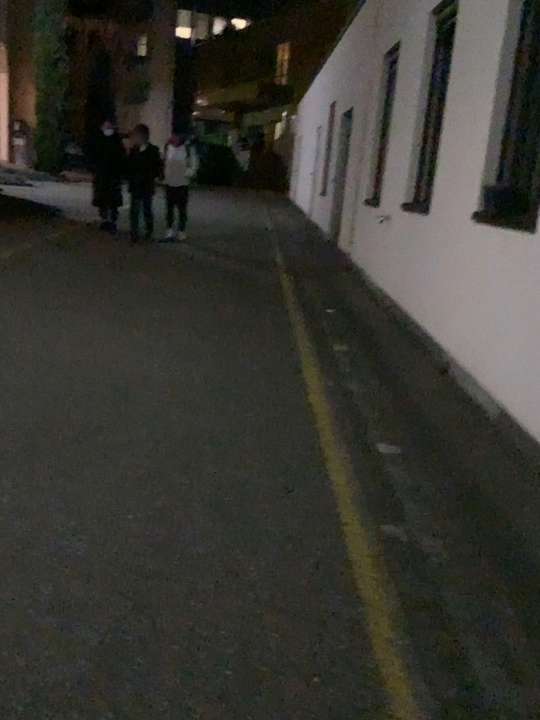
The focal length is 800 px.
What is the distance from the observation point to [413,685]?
7.33 ft

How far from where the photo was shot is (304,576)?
2.77m

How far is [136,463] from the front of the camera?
358 cm

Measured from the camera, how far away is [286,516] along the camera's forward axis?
3221 millimetres

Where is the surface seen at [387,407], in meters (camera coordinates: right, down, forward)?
(0.68, 0.28, 4.67)

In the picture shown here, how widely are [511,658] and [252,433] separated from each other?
6.58 feet

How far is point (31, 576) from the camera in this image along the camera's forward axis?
255 centimetres

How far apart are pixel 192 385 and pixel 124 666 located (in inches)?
107

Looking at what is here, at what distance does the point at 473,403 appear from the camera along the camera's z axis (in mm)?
4797

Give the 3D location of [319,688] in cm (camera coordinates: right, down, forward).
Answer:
(14, 90, 217)

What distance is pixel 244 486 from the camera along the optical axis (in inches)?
137

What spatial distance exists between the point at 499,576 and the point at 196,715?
4.23 feet

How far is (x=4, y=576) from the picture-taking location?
253 cm

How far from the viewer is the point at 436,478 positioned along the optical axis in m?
3.68

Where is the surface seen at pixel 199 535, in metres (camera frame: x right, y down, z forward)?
(-0.26, 0.66, 2.98)
